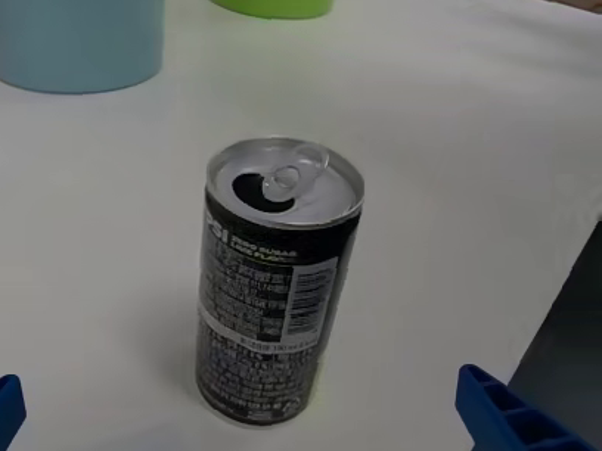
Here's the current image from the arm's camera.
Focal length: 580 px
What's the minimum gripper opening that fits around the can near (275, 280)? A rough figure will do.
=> 5 cm
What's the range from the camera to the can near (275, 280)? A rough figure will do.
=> 18 cm
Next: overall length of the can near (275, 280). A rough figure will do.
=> 11 cm
